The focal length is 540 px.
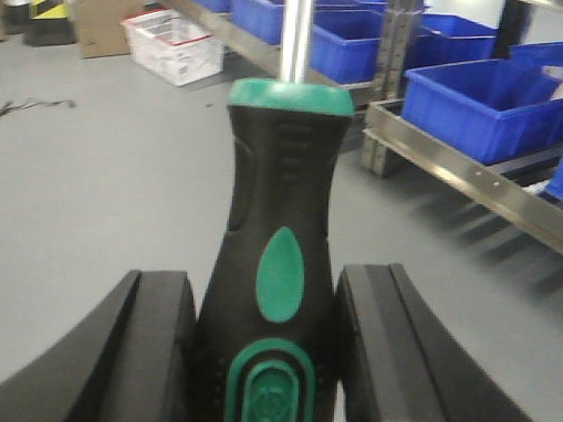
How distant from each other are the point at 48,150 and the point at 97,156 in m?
0.209

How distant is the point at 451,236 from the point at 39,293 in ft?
4.204

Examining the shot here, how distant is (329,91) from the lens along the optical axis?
113mm

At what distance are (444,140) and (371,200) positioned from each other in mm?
441

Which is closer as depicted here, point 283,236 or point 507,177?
point 283,236

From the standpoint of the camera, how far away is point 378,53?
1818mm

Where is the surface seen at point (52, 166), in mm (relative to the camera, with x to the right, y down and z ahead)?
(-878, -172, 2072)

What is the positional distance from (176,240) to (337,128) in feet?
5.554

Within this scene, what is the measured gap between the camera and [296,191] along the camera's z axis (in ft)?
0.366

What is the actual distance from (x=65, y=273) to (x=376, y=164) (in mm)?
1133

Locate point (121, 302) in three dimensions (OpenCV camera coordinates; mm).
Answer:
(-31, 17, 105)

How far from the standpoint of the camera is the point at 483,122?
1.461 meters

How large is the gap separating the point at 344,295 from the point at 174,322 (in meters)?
0.033

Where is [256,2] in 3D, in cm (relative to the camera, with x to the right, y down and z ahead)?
(-10.2, -84.4, 215.6)

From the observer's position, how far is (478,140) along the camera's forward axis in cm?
149.3

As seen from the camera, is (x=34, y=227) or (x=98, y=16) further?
(x=98, y=16)

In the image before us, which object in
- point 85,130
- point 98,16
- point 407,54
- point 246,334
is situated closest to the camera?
point 246,334

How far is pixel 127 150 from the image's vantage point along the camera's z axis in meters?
2.177

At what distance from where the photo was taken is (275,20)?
207.3cm

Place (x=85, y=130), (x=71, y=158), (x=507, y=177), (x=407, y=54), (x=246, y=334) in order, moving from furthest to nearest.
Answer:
1. (x=85, y=130)
2. (x=71, y=158)
3. (x=407, y=54)
4. (x=507, y=177)
5. (x=246, y=334)

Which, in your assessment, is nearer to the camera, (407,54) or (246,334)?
(246,334)

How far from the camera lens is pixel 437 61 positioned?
2.122 metres

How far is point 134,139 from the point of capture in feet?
7.384
